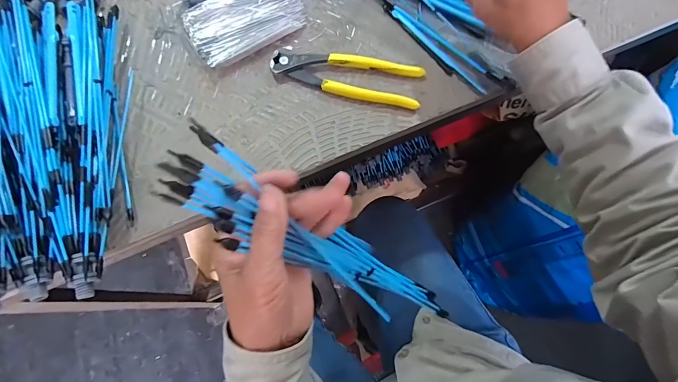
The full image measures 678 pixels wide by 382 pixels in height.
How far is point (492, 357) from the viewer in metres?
0.451

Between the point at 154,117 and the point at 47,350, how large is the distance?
1.013 metres

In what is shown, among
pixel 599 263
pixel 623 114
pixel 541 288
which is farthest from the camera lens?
pixel 541 288

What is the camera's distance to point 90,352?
100.2 cm

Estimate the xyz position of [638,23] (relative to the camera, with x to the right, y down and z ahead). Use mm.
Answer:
(342, -192, 416)

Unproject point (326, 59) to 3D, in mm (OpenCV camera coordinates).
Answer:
(-13, -146, 403)

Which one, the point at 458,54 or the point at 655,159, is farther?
the point at 458,54

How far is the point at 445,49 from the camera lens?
0.409 meters

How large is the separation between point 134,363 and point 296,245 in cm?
102.2

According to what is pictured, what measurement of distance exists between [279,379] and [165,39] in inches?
15.41

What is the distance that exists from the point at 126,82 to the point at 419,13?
1.134 ft

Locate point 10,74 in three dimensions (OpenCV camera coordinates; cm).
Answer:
(-32.9, -11.7, 36.4)

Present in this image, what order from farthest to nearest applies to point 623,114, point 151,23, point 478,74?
point 151,23 → point 478,74 → point 623,114

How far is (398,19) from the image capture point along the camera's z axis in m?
0.423

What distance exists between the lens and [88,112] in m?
0.377

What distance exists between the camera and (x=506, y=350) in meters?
0.459

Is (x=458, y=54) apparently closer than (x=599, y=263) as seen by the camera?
No

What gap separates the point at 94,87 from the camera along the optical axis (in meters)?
0.383

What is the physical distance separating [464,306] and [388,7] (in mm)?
408

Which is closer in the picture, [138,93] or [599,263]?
[599,263]

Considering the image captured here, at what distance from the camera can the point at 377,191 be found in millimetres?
973

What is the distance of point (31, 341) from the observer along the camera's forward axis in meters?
1.001

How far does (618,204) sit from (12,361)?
4.551ft
